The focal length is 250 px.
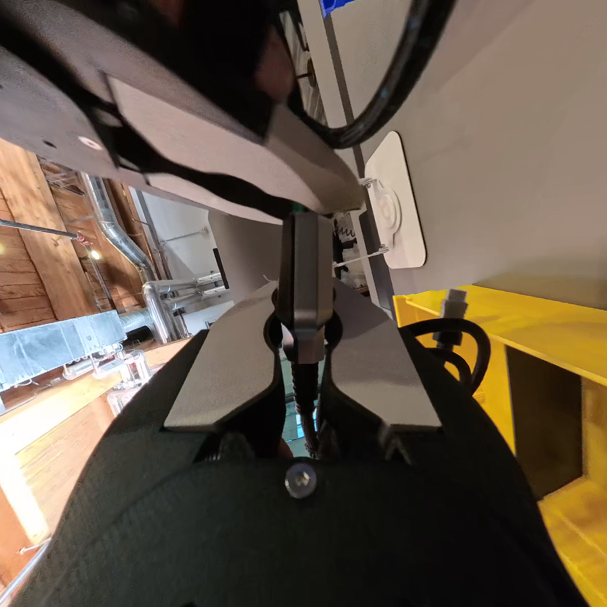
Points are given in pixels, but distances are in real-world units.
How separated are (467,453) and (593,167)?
0.826ft

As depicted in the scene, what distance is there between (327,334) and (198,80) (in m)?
0.089

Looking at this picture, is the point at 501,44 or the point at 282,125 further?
the point at 501,44

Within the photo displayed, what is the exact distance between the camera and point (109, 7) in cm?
5.3

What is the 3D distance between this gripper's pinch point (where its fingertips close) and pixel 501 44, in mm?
284

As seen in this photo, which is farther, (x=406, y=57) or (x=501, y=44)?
(x=501, y=44)

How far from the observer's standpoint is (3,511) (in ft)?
5.805

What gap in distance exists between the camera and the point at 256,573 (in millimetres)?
39

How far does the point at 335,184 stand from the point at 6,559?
3.272 metres

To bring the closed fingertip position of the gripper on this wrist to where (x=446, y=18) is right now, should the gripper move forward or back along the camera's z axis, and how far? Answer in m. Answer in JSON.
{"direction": "back", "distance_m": 0.078}

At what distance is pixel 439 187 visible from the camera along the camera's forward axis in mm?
346

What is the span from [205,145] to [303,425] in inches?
4.45

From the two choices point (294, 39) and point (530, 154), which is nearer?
point (530, 154)

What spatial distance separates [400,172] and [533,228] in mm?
240

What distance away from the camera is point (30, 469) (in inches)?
84.93

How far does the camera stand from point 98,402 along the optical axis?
2.930 m

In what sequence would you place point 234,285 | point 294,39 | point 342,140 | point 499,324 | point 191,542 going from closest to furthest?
1. point 191,542
2. point 342,140
3. point 499,324
4. point 234,285
5. point 294,39

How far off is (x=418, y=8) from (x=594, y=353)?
7.50 inches

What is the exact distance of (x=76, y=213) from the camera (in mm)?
3539

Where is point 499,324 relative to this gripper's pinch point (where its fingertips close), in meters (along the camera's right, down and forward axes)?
(0.159, 0.027, 0.063)

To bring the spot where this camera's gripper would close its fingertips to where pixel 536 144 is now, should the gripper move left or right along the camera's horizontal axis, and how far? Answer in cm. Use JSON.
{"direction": "right", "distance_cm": 19.7}

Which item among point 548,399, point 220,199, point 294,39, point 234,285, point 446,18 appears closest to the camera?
point 446,18

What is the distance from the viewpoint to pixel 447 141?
0.308 metres

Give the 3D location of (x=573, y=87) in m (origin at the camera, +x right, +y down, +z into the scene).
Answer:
(0.193, -0.155, 0.182)

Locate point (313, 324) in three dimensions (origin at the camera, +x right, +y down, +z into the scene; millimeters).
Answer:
(3, 7, 83)

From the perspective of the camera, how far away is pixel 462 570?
39 millimetres

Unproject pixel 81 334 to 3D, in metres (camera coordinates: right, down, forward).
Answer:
(-1.771, 0.248, 2.027)
